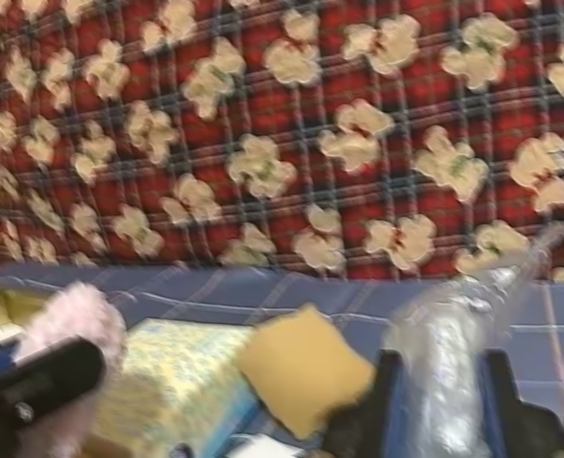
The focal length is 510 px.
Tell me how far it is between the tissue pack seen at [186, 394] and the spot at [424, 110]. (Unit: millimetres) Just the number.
344
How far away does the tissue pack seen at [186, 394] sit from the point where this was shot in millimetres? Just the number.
252
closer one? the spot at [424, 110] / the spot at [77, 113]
spot at [424, 110]
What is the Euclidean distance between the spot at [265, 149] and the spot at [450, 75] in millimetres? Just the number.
204
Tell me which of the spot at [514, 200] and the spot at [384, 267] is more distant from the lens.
spot at [384, 267]
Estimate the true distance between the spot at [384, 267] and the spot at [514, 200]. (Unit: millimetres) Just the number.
156
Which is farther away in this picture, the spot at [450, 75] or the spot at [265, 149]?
spot at [265, 149]
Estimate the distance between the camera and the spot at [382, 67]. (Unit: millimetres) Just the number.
463
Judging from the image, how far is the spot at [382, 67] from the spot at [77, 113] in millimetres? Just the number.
392
